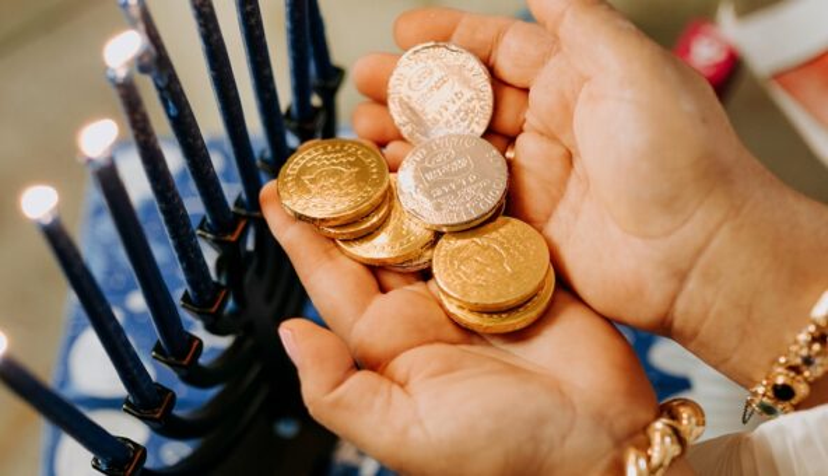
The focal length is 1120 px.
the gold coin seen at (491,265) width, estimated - 42 mm
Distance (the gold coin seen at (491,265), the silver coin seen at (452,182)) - 38 mm
